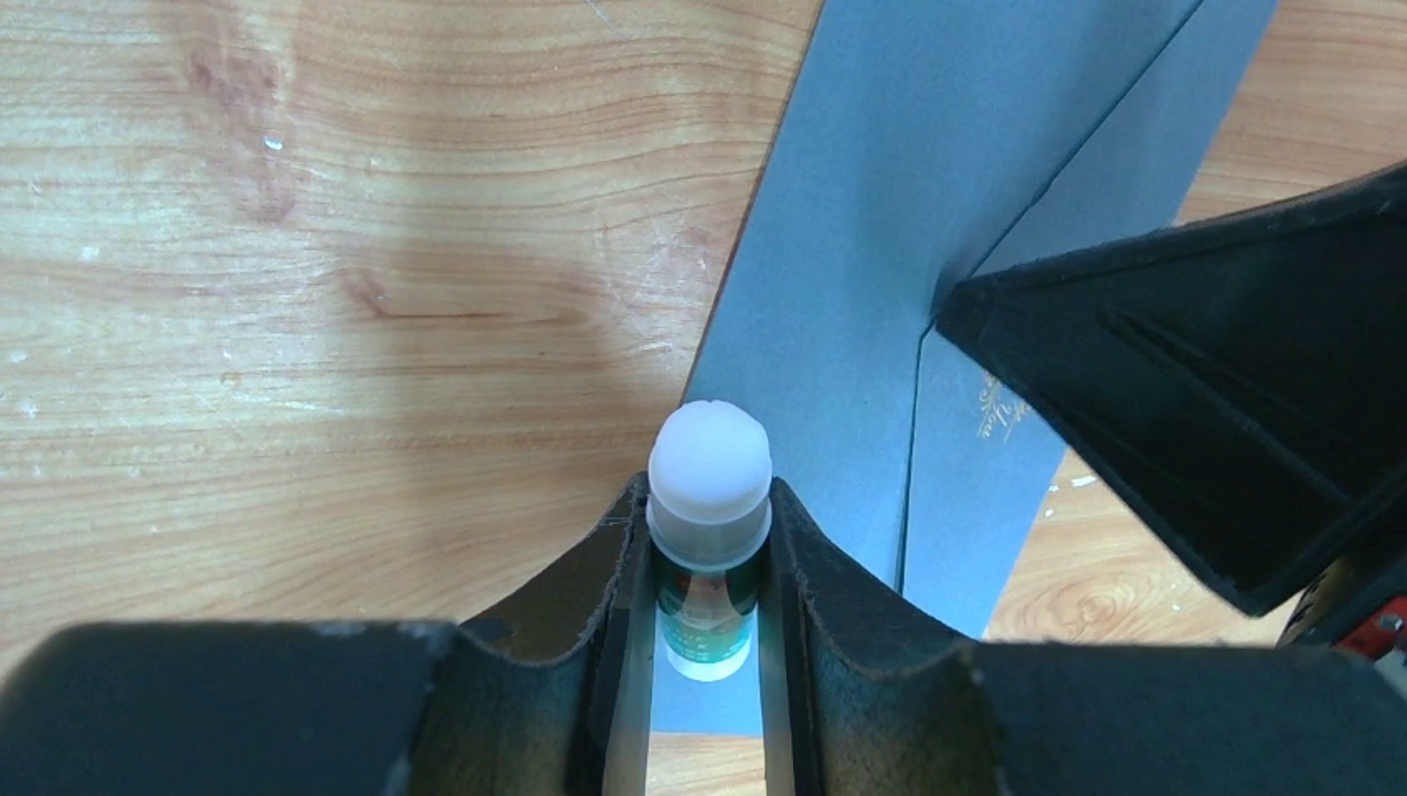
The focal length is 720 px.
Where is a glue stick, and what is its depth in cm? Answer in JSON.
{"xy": [710, 456], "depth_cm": 9.7}
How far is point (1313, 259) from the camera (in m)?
0.10
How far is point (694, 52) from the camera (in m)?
0.13
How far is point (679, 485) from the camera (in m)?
0.10
